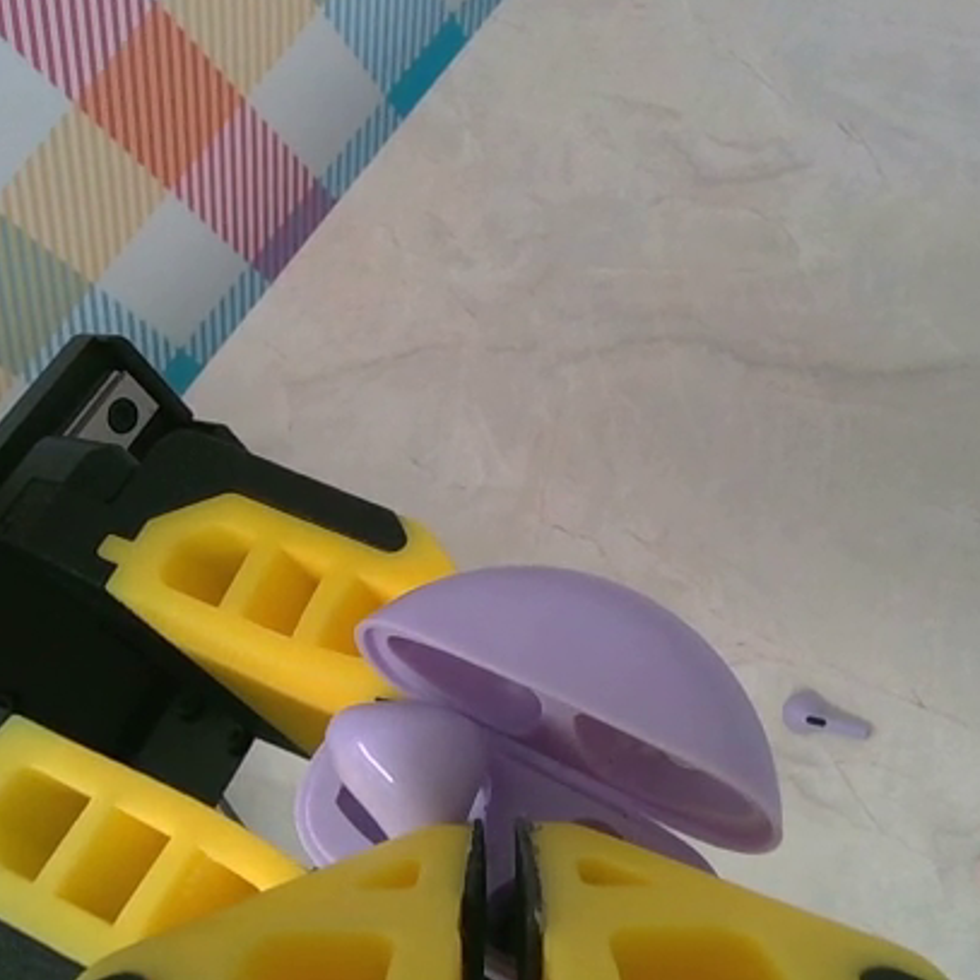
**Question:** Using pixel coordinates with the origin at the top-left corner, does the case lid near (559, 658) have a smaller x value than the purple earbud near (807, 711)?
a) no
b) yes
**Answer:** b

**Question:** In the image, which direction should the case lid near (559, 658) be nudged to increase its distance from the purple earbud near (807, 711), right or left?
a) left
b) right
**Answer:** a

